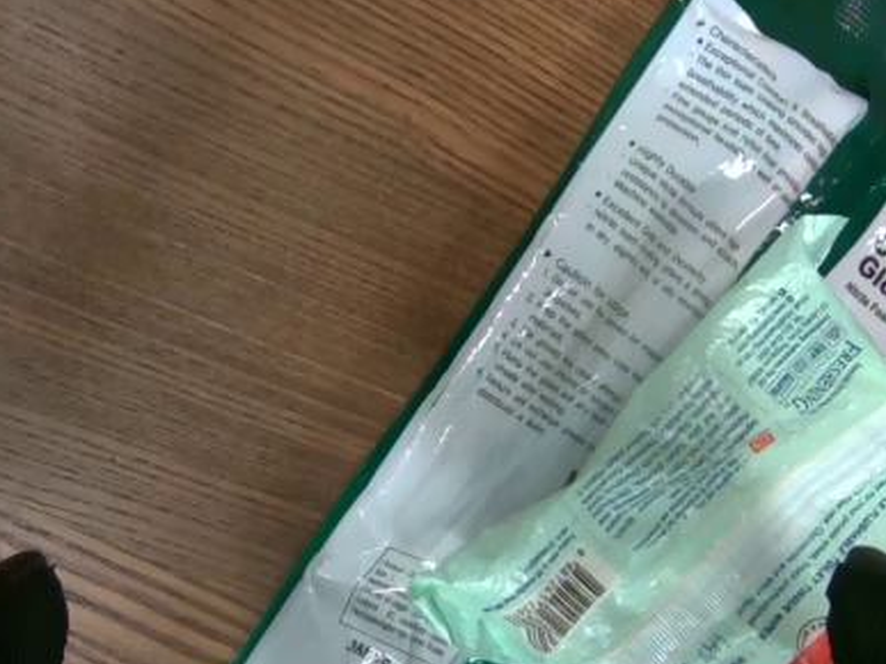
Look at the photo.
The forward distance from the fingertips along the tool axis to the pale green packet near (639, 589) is 2.0 inches.
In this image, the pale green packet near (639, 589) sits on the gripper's right.
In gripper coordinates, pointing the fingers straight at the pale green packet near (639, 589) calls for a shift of 1.7 inches right and 2.0 inches down.
